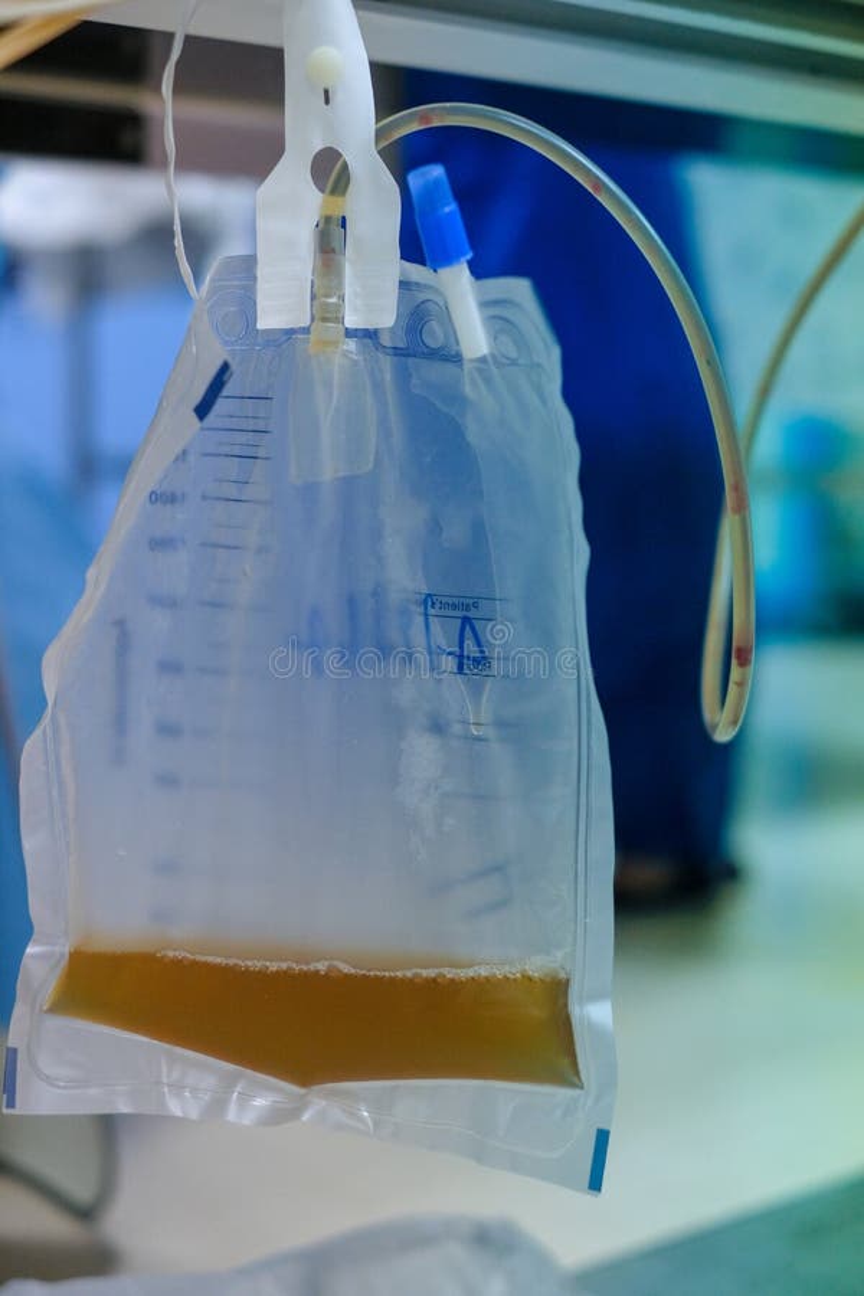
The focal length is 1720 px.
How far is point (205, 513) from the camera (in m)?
0.564
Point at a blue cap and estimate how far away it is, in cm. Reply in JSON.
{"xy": [438, 218], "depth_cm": 54.7}
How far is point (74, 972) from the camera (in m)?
0.570
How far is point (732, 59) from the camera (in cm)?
64.5
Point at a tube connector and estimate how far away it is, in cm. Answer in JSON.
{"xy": [448, 254], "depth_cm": 54.7}
